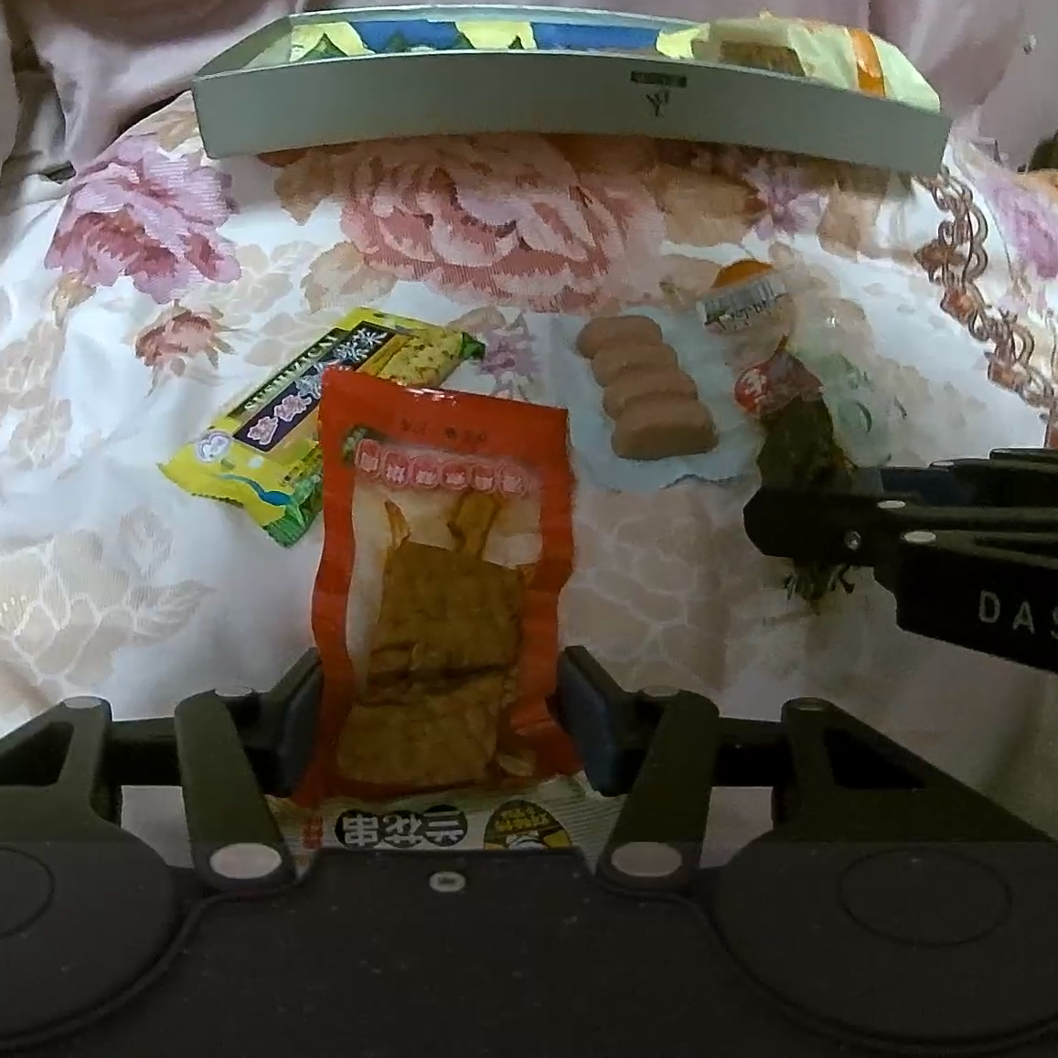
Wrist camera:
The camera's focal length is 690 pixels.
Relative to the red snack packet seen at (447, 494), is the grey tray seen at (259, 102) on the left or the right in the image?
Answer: left
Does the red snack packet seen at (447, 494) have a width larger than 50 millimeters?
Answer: yes
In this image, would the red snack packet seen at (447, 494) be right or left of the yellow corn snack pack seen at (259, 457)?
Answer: right
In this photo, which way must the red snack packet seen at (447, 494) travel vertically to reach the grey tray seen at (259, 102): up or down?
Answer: up
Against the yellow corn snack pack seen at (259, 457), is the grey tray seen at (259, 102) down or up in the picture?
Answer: up
